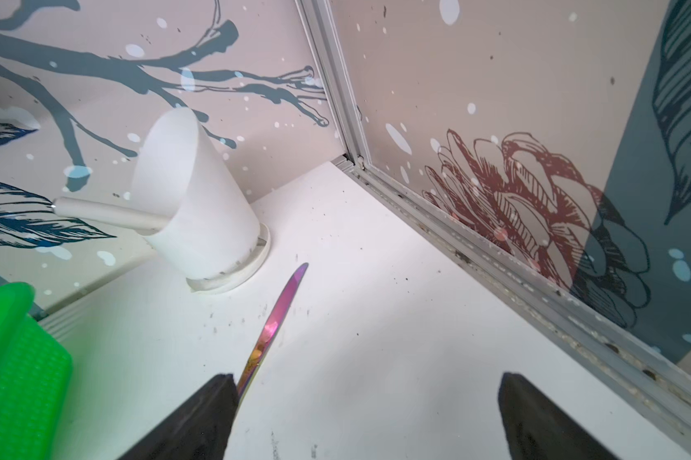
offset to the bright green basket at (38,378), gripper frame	31.7 cm to the left / 15.2 cm down / 11.5 cm forward
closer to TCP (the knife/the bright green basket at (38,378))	The knife
